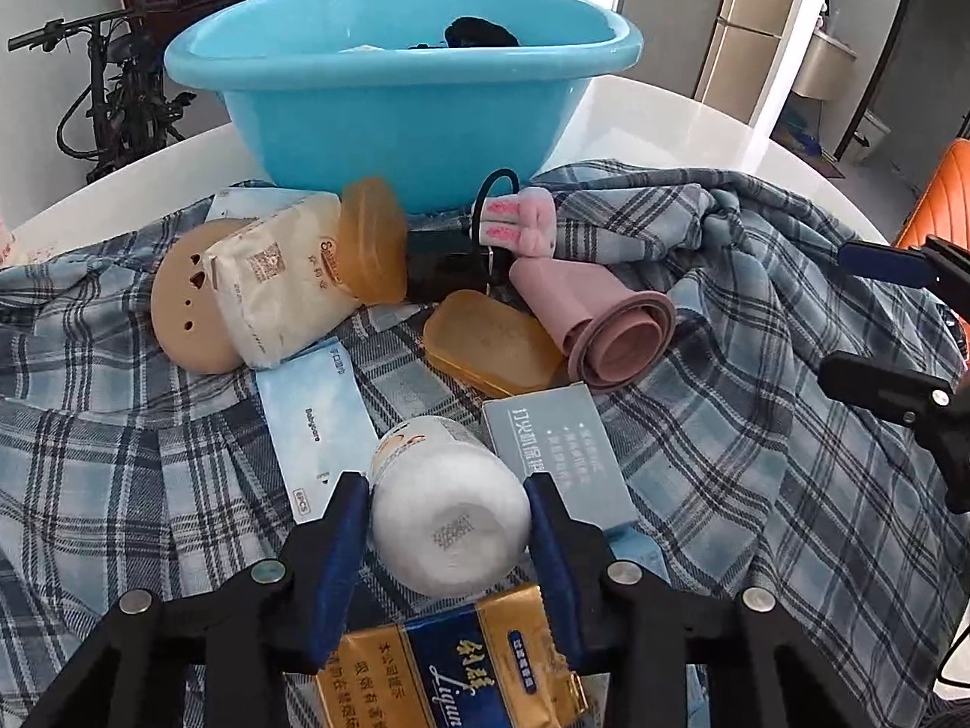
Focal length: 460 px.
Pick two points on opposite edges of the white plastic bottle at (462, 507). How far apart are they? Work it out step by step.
True size ≈ 3.8 cm
Edge pixels: (372, 507), (529, 507)
Size in the image = 529 - 372 = 157 px
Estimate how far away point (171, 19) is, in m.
2.396
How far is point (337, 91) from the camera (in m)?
0.171
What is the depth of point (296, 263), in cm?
18.8
